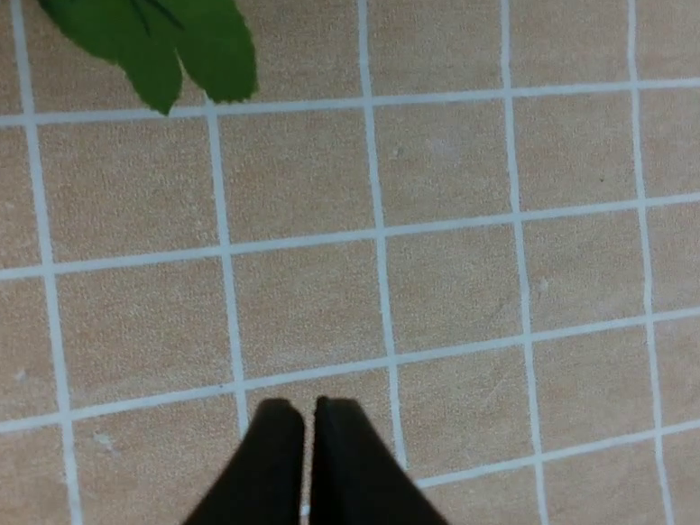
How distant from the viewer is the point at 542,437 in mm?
277

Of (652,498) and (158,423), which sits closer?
(158,423)

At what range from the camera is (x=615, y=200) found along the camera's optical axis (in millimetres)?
287

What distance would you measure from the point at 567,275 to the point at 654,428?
6.6cm

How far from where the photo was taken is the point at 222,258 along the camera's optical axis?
0.231 meters

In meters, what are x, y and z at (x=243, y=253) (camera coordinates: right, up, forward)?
(-0.031, 0.002, 0.234)

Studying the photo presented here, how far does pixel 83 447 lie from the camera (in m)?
0.218

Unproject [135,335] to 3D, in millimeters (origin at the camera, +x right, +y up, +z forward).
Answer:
(-59, -20, 222)

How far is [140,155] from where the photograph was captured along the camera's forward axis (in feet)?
0.725

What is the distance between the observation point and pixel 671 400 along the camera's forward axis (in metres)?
0.299

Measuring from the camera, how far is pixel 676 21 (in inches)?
11.72

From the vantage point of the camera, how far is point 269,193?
23.6cm

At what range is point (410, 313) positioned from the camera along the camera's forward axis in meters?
0.256

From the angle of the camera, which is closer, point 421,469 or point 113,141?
point 113,141

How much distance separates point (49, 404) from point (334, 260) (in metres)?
0.091

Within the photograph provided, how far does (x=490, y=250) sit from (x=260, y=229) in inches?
3.06

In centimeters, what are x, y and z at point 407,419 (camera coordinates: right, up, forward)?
(1.8, -4.9, 25.6)

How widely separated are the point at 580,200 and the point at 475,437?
0.087 metres

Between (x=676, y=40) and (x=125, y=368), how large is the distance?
221mm

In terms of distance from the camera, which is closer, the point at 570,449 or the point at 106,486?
the point at 106,486

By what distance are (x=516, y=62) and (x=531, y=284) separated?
0.073m
